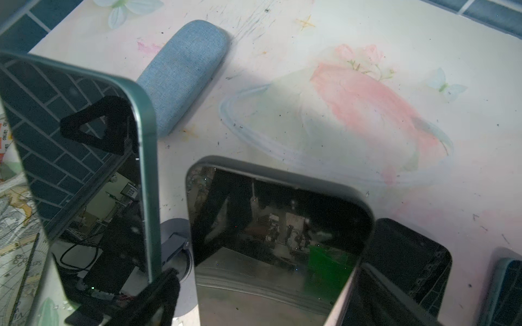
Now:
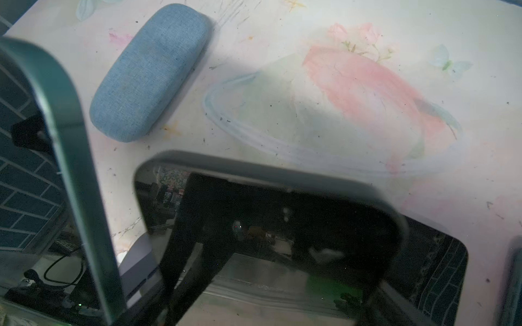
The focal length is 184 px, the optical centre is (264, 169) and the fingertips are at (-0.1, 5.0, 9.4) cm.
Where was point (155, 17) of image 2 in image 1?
[181, 32]
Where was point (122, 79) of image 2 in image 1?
[150, 85]
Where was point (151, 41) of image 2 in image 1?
[176, 53]
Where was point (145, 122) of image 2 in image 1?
[168, 124]
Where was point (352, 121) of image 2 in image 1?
[353, 134]
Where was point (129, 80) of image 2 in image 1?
[156, 86]
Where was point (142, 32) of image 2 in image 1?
[169, 44]
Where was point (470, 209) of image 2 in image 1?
[457, 220]
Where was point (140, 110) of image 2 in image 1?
[164, 113]
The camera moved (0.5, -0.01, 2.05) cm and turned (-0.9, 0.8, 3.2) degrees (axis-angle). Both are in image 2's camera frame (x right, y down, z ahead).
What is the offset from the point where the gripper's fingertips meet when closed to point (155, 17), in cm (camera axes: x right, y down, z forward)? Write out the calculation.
Match in image 1: (181, 32)
Lens distortion: small
With the camera's turn undone = (181, 32) rotated by (0.9, -0.8, -3.2) degrees = (169, 32)
Parallax in y = 32 - 17 = 15 px
Pixels from centre = 32 - 169 = -137 px
Depth = (focal length · move down - pixels from centre · move ahead) / parallax = (184 · (-0.01) - (-137) · 2.05) / 15 = (-1.84 - (-280.85)) / 15 = 279.01 / 15 = 18.6 cm
Right of the camera ≈ -11.1 cm
Down from the camera ≈ -14.5 cm
Offset = (right, down, depth) - fingertips = (-11.1, -14.5, 18.6) - (-0.1, 5.0, 9.4) = (-11.0, -19.5, 9.2) cm
Would closing now pinch that exact spot? no
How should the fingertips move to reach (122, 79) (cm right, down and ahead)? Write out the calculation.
Match in image 1: (150, 85)
Lens distortion: small
With the camera's turn undone = (150, 85) rotated by (0.9, -0.8, -3.2) degrees = (141, 87)
Parallax in x = 141 - 122 = 19 px
Pixels from centre = 141 - 264 = -123 px
Depth = (focal length · move right - pixels from centre · move ahead) / parallax = (184 · 0.5 - (-123) · 2.05) / 19 = (92 - (-252.15)) / 19 = 344.15 / 19 = 18.1 cm
Right of the camera ≈ -14.1 cm
Down from the camera ≈ -8.4 cm
Offset = (right, down, depth) - fingertips = (-14.1, -8.4, 18.1) - (-0.1, 5.0, 9.4) = (-14.0, -13.4, 8.7) cm
Would closing now pinch that exact spot? no
